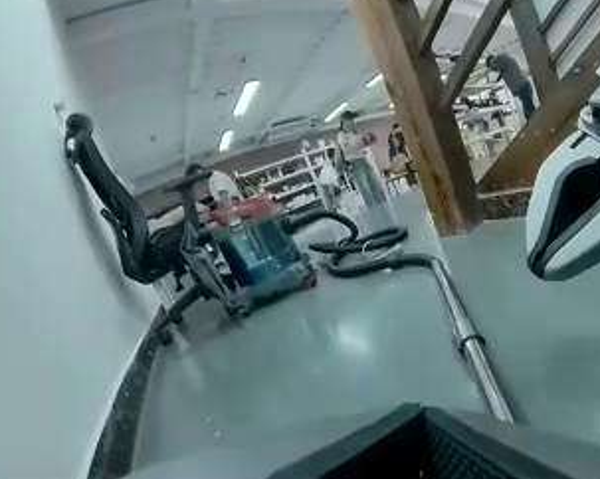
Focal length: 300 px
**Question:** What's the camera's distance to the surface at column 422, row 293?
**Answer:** about 0.71 meters

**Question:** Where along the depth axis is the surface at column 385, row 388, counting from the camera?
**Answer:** about 0.44 meters

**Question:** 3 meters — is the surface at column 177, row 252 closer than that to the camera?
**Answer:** yes

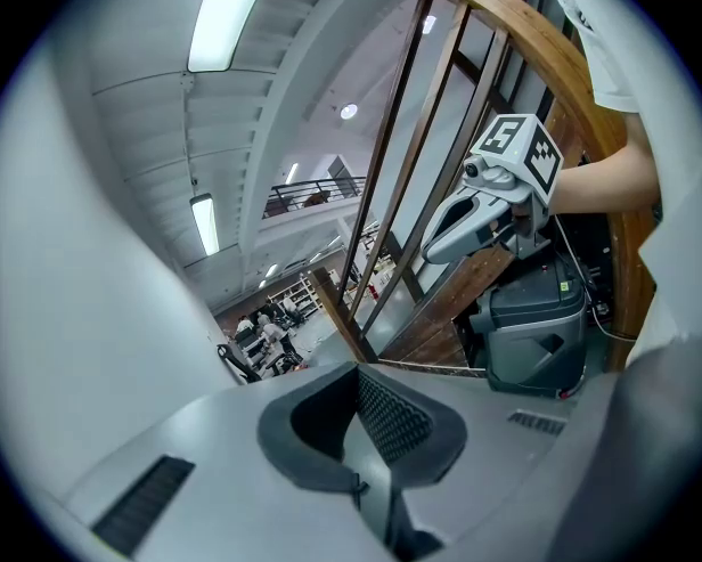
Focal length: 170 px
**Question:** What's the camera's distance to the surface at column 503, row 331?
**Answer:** about 0.66 meters

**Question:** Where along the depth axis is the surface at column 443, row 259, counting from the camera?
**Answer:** about 0.16 meters

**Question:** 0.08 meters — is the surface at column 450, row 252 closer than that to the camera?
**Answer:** no

